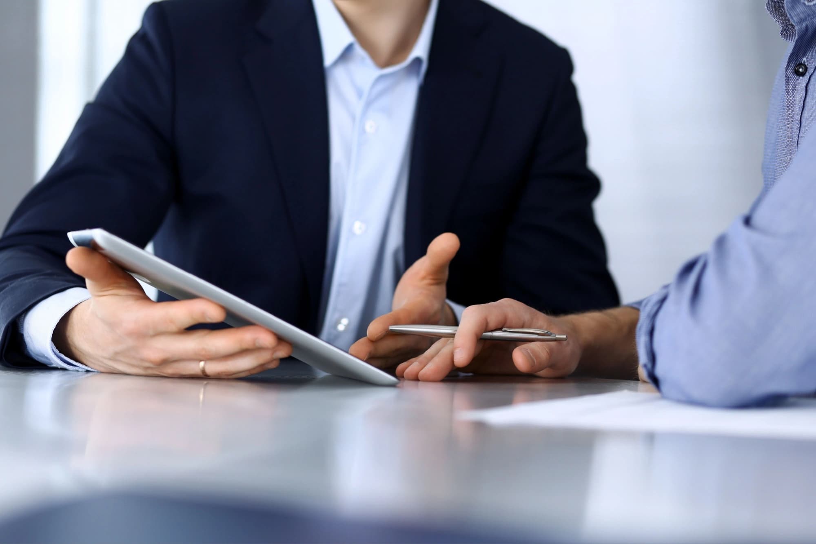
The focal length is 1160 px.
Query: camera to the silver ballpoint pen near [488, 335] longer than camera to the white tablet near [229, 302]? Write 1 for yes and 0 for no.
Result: 1
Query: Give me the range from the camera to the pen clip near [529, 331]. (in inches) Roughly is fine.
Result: 33
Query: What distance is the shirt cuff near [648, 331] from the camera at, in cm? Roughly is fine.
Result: 77
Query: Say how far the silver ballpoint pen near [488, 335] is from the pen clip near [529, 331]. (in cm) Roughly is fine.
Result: 3
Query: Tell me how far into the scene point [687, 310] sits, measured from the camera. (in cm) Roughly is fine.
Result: 73
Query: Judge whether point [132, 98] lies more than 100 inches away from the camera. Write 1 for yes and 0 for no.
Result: 0
